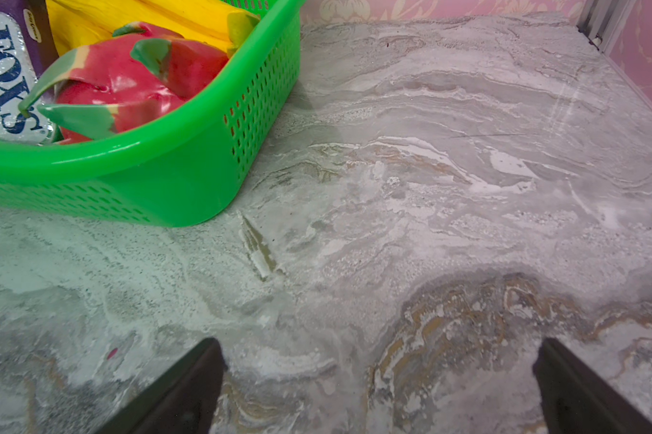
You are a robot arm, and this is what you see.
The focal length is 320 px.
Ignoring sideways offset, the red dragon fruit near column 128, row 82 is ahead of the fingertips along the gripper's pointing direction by 0.12 meters.
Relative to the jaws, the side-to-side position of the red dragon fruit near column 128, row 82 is 0.14 meters left.
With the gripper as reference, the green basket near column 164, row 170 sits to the left.
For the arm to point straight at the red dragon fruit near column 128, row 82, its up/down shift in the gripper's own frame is 0.05 meters up.
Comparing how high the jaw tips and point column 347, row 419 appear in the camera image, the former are higher.
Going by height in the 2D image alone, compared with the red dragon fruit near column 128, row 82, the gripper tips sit lower.
